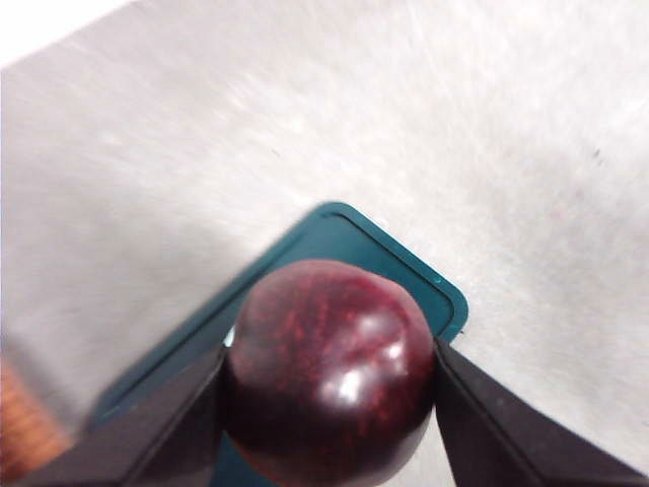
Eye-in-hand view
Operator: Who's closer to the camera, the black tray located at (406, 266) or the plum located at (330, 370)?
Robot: the plum
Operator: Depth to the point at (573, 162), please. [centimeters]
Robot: About 47.6 cm.
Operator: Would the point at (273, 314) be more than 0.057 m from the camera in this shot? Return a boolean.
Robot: True
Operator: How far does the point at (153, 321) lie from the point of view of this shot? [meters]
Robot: About 0.367 m from the camera.
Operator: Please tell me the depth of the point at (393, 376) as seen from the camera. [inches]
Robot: It's 3.9 in away.
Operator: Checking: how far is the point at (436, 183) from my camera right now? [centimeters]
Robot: I'd say 45.3 cm.
